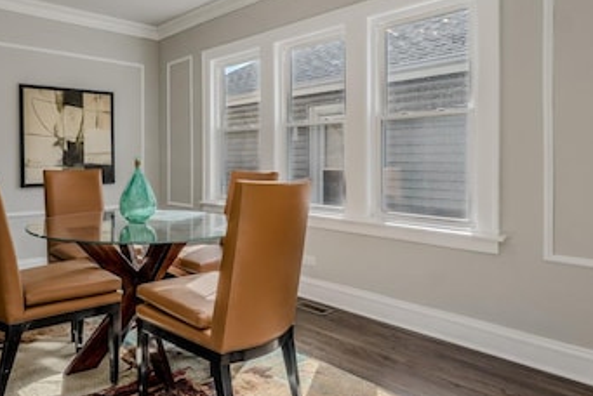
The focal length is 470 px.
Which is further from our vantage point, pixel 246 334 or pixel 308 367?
pixel 308 367

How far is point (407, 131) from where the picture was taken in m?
3.27

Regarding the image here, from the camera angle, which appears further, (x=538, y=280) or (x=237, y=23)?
(x=237, y=23)

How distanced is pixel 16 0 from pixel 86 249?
2.90 meters

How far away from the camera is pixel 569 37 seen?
2584 millimetres

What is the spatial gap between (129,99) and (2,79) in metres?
1.35

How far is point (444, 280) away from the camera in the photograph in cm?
311

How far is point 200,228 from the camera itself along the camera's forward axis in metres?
2.35

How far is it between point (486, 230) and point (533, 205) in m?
0.27

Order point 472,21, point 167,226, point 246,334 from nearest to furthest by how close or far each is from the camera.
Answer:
point 246,334
point 167,226
point 472,21

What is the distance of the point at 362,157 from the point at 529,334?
137 cm

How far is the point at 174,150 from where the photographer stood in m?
4.91

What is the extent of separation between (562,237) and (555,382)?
71 centimetres

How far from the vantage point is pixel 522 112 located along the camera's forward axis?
2767mm

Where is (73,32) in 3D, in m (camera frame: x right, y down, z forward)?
(-2.24, -1.67, 4.21)

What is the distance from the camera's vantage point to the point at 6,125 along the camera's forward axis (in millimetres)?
3761

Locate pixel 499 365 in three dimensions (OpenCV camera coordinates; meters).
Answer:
(1.01, 0.86, 2.82)

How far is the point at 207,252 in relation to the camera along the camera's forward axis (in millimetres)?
2912

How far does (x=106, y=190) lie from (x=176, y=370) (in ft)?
9.12

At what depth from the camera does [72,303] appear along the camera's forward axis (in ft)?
6.54

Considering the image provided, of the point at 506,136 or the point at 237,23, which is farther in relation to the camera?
the point at 237,23

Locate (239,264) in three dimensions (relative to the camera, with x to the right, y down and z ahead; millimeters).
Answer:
(-213, 229, 1638)

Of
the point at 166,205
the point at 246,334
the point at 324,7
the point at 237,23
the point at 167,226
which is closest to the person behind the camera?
the point at 246,334
